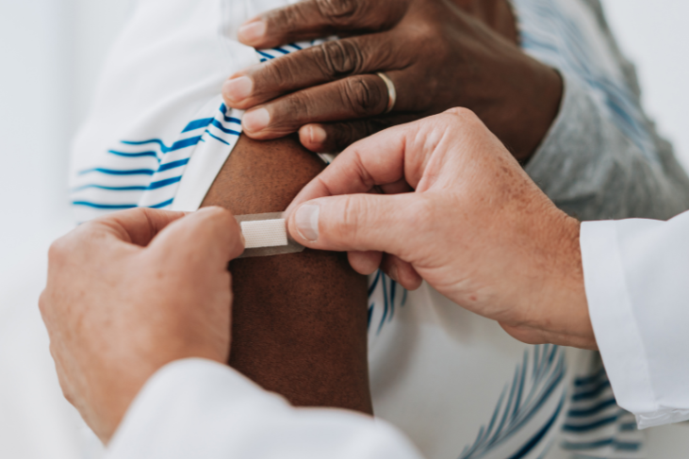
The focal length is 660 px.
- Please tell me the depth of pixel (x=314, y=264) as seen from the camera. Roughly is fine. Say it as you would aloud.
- forty-one centimetres
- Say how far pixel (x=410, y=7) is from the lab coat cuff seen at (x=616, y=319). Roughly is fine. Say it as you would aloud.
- twenty-six centimetres
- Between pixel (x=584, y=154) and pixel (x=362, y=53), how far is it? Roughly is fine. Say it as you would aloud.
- twenty-three centimetres
